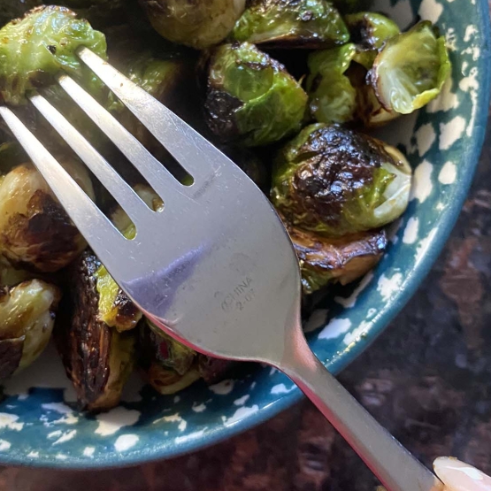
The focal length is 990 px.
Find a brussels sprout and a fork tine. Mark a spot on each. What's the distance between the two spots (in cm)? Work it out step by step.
Brussels sprout: pixel (95, 340), depth ≈ 19.9 cm
Fork tine: pixel (95, 163), depth ≈ 18.8 cm
Offset in the image plane ≈ 3.5 cm
Depth offset = 19.9 − 18.8 = 1.1 cm
Total distance = √(offset in the image plane² + depth offset²) = √(3.5² + 1.1²) = 3.7 cm
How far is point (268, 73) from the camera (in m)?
0.20
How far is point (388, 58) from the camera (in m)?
0.20
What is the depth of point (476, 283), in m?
0.24
